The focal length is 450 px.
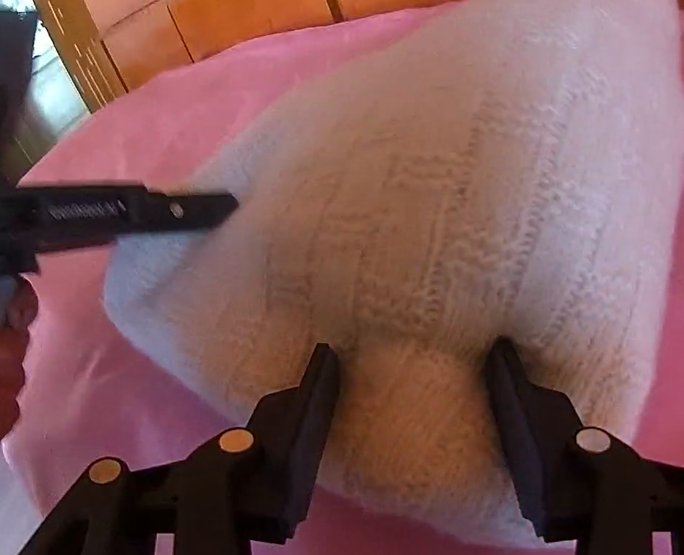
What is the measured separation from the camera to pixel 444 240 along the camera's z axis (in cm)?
11.0

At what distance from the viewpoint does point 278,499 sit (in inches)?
2.78

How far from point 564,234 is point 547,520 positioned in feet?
0.23

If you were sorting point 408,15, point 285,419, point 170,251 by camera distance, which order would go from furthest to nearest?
1. point 408,15
2. point 170,251
3. point 285,419

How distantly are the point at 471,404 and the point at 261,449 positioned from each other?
0.05 metres

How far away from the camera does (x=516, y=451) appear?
0.273ft

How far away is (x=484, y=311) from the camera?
0.11m

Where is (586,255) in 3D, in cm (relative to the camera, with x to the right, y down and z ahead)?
(6.2, -0.5, 10.3)

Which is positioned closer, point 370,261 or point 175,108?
point 370,261

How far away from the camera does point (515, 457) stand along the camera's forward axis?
8.3 cm

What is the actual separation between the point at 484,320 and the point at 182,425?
0.452 ft

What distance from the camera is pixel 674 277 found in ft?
0.49

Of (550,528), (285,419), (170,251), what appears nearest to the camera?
(550,528)

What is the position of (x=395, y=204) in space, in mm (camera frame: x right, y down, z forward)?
(14, -19, 118)

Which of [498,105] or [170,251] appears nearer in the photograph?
[498,105]

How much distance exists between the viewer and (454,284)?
0.359 feet

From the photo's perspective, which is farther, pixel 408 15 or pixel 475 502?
pixel 408 15

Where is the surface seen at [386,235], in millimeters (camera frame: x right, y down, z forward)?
(12, -11, 118)

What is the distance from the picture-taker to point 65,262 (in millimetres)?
328

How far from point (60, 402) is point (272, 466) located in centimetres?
21.3

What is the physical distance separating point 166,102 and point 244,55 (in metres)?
0.13

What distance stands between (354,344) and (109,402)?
159mm

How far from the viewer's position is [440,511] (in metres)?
0.10
